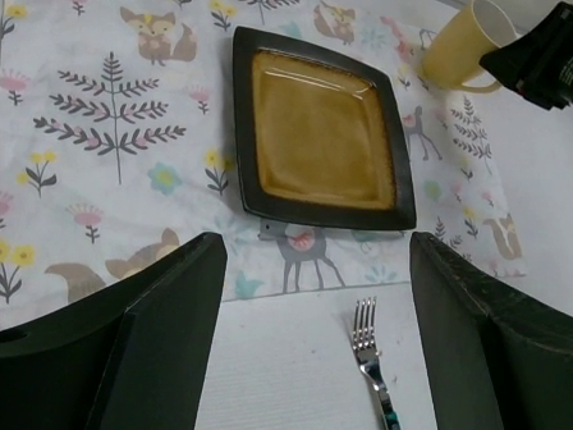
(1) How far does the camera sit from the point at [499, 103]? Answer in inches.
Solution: 27.6 inches
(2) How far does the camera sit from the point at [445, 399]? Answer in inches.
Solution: 4.1 inches
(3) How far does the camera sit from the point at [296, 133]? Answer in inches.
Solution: 19.1 inches
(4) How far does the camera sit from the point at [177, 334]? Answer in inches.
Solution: 4.2 inches
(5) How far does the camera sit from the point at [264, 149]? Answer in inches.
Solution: 18.1 inches
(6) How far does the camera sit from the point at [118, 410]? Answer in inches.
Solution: 3.2 inches
